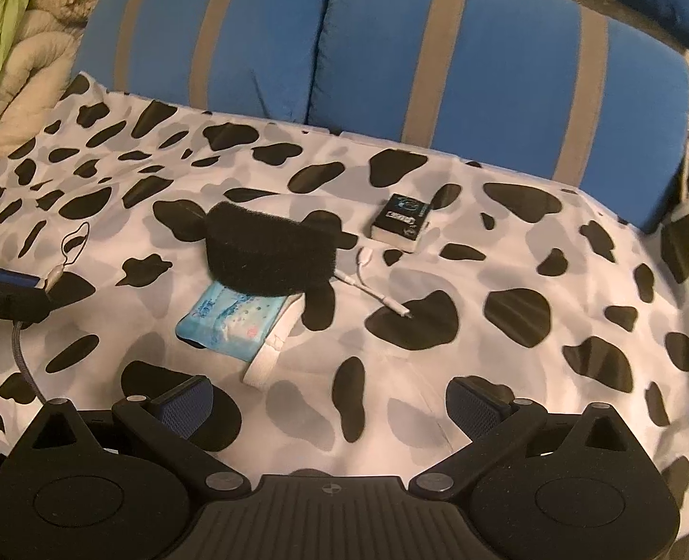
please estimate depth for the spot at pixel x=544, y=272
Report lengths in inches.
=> The camera is 13.3 inches from the spot at pixel x=544, y=272.
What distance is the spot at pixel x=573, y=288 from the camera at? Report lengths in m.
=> 0.320 metres or so.
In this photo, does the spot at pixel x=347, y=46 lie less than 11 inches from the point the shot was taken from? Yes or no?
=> no
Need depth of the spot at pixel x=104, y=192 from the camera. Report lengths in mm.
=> I'd estimate 409 millimetres.
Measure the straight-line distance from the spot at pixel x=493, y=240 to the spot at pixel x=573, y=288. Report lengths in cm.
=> That's roughly 10.5 centimetres.
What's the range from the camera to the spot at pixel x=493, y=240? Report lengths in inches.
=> It's 14.8 inches away.
